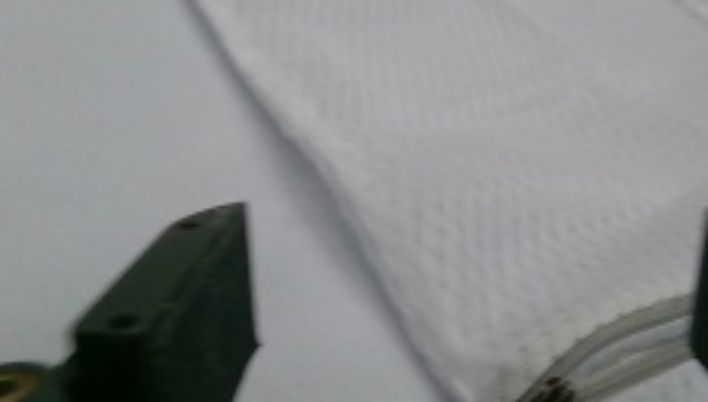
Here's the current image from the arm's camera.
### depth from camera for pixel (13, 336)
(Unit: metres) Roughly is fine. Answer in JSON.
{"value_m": 0.16}

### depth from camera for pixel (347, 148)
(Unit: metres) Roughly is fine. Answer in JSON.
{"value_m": 0.23}

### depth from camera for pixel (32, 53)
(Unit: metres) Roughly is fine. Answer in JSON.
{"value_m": 0.23}

